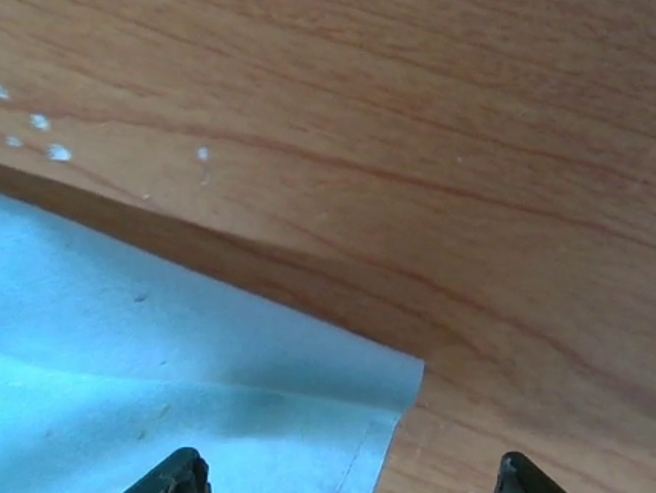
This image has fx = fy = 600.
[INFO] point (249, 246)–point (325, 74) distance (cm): 3
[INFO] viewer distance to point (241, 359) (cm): 10
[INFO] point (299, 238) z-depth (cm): 10
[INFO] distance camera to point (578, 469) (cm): 11
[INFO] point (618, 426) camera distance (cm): 10
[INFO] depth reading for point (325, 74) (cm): 9
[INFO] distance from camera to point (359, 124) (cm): 9
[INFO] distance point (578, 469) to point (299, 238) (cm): 7
